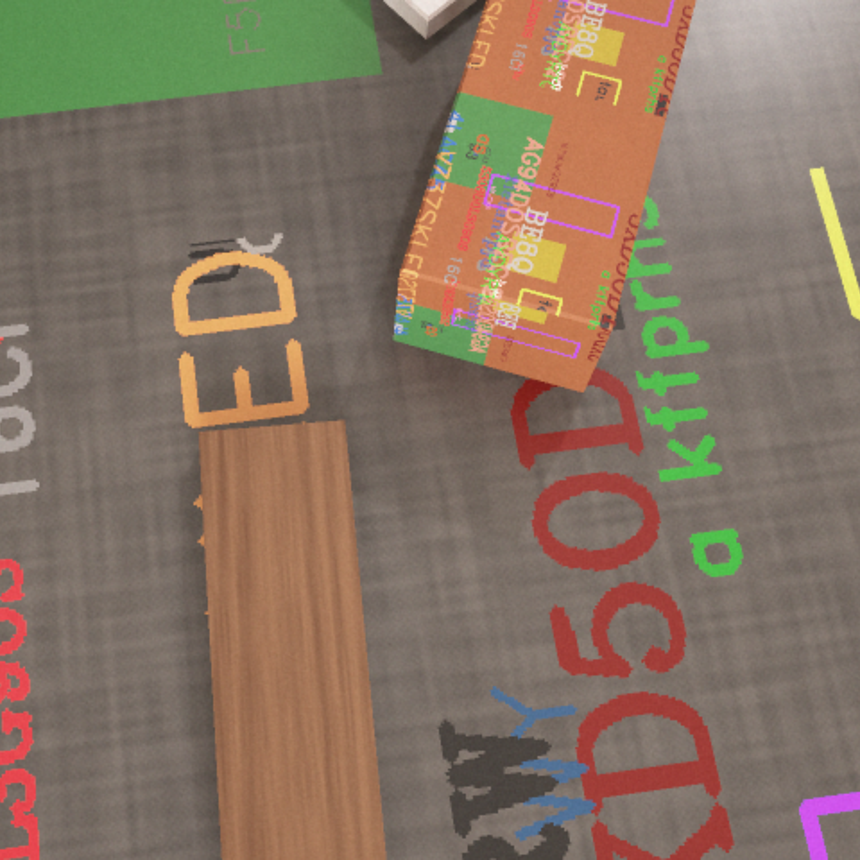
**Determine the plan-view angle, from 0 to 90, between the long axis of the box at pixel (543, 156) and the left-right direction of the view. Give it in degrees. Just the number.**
75

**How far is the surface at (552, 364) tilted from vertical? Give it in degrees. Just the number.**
0

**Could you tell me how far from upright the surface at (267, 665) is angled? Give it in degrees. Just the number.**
90

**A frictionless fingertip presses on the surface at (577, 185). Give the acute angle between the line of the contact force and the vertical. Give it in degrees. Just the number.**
0

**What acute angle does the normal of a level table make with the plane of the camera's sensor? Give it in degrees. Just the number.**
69

